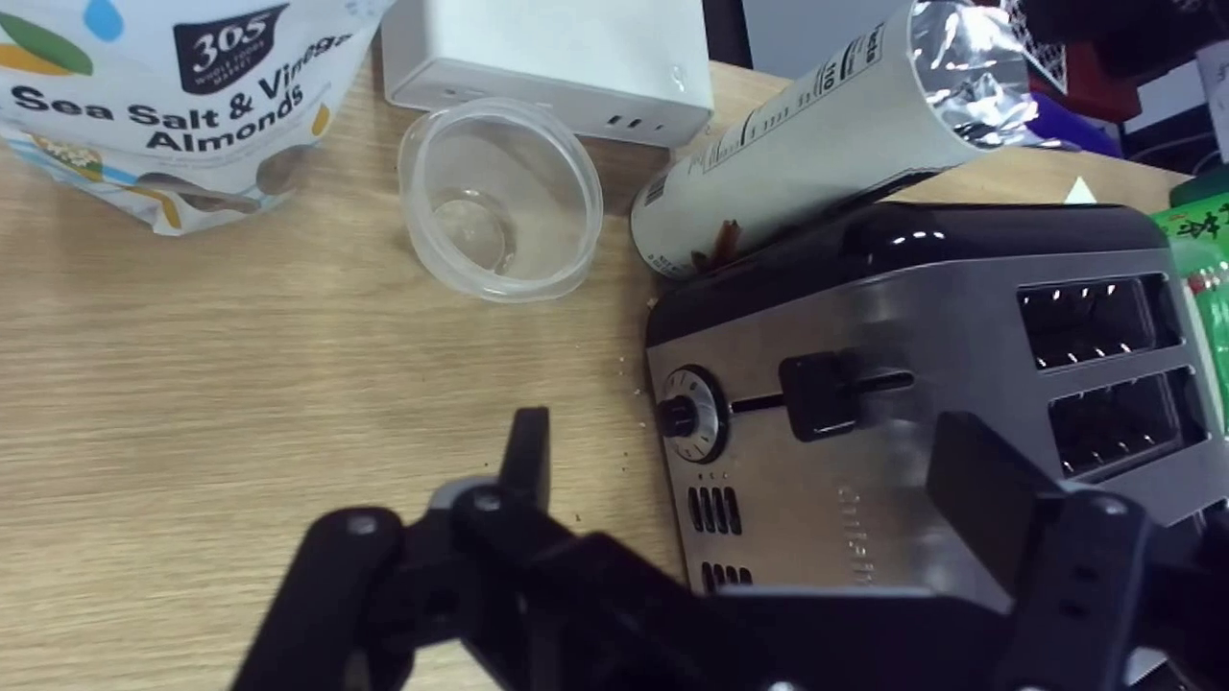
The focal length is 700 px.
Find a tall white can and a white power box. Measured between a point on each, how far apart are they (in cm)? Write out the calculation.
Tall white can: at (915, 102), depth ≈ 26.2 cm
White power box: at (603, 60), depth ≈ 36.6 cm
Gap across the image ≈ 13.1 cm
Depth gap = 36.6 - 26.2 = 10.4 cm
Straight-line distance = √(gap across the image² + depth gap²) = √(13.1² + 10.4²) = 16.7 cm
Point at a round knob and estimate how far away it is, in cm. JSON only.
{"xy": [676, 409], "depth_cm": 34.9}
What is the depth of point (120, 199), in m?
0.266
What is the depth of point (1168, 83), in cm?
168.3
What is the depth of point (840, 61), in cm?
28.4
